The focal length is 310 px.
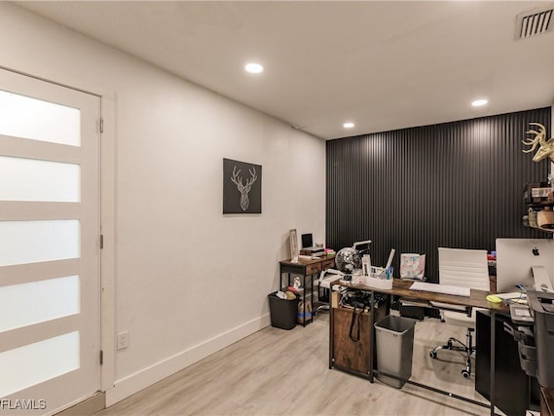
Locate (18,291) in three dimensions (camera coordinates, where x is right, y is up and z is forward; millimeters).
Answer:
(-1578, -511, 1982)

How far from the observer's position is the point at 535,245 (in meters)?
2.43

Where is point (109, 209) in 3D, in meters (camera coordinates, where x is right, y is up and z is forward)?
(-1.23, -0.01, 2.36)

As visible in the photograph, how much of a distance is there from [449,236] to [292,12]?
138 inches

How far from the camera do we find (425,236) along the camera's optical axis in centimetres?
427

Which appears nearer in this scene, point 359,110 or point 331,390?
point 331,390

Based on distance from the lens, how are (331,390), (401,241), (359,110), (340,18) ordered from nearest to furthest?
(340,18), (331,390), (359,110), (401,241)

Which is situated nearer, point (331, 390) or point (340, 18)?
point (340, 18)

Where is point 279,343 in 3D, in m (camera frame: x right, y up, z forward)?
(0.04, -1.49, 3.44)

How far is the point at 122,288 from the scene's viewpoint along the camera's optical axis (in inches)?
96.8

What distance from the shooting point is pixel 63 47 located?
2.17m

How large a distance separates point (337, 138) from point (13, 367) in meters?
4.59

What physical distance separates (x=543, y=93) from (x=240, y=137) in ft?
10.4

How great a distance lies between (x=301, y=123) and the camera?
4.27 m

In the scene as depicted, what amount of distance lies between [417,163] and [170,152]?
3.31 metres

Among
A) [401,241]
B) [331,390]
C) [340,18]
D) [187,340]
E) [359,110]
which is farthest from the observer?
[401,241]

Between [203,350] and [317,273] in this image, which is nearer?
[203,350]

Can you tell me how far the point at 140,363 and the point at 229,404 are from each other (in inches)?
31.8

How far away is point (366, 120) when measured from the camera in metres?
4.08

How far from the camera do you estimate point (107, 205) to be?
2355 millimetres

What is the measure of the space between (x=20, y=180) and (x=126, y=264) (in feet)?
2.88

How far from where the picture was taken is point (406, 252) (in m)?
4.41

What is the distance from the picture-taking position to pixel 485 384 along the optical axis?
2.30m
